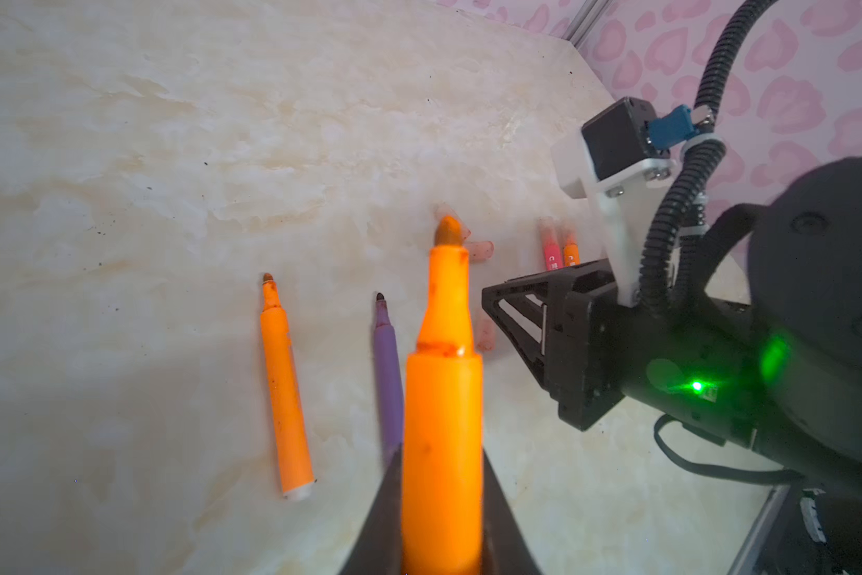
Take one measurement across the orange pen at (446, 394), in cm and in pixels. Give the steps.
Real size ≈ 1.5 cm
Edges: (405, 394), (482, 394)
Apparent size = 482 − 405 = 77 px
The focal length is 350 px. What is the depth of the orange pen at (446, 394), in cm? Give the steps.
Depth = focal length × real size / apparent size = 350 × 1.5 / 77 = 6.8 cm
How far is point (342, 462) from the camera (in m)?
0.203
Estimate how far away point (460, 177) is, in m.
0.370
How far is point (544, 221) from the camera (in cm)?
38.4
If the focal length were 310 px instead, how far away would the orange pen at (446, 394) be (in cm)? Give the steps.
Depth = focal length × real size / apparent size = 310 × 1.5 / 77 = 6.0 cm
